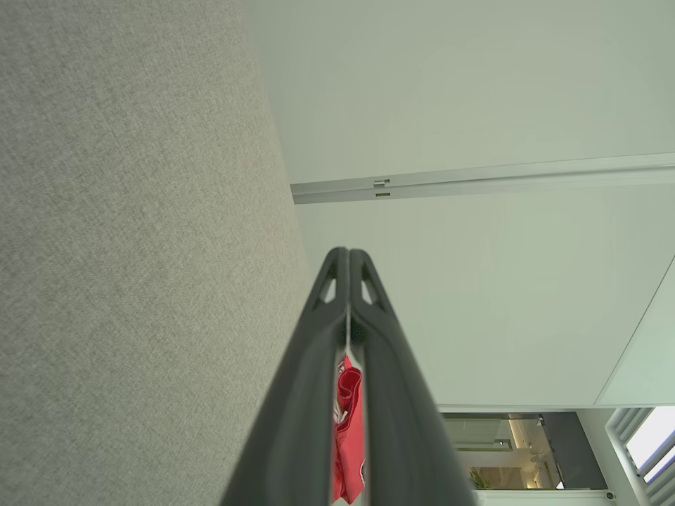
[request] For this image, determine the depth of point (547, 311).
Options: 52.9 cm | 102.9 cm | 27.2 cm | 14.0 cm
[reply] 102.9 cm
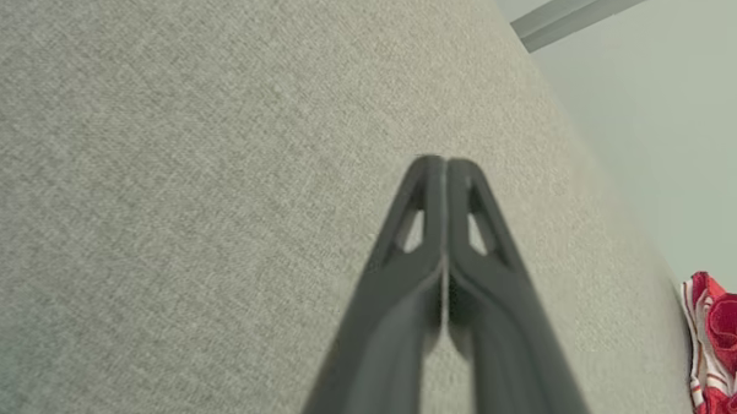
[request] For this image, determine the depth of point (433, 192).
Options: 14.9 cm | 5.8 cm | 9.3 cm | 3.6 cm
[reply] 9.3 cm
